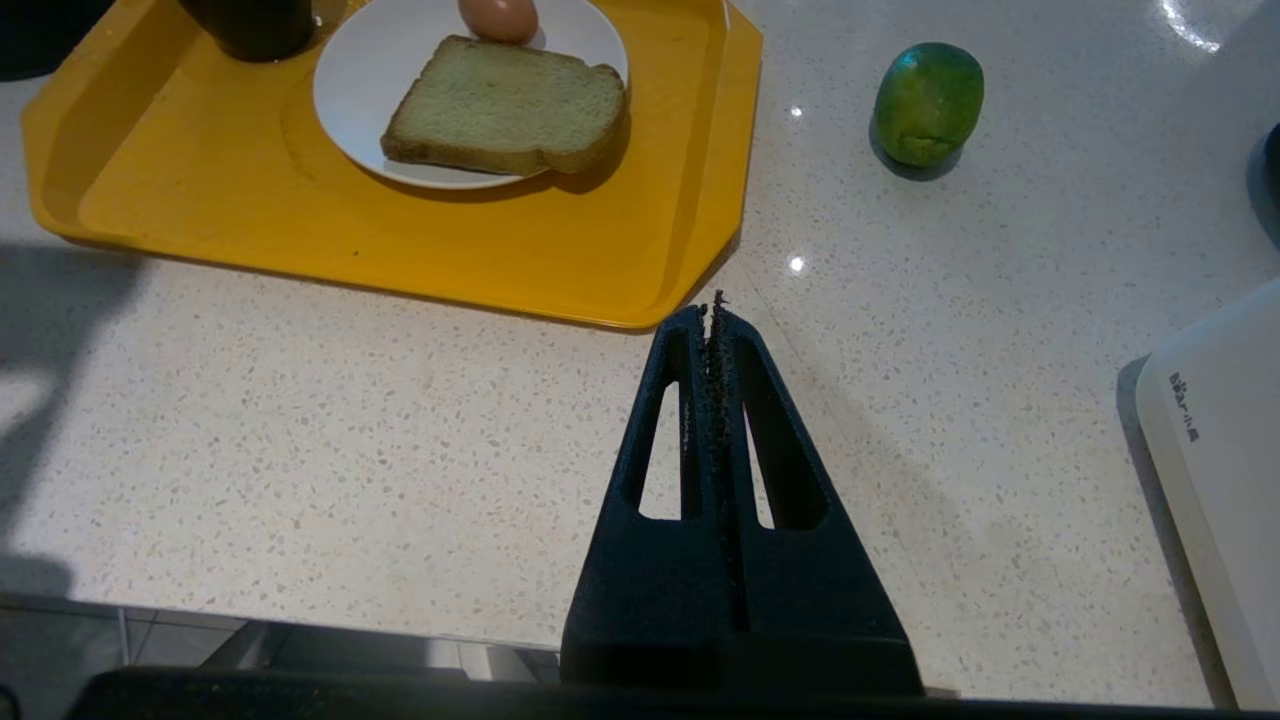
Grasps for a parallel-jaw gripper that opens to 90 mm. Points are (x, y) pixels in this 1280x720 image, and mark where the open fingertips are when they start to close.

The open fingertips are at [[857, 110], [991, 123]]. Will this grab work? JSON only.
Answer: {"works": true}

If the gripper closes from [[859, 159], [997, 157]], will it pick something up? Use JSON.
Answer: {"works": false, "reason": "slips"}

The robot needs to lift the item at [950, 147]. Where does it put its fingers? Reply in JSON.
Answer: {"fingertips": [[859, 86], [986, 141]]}

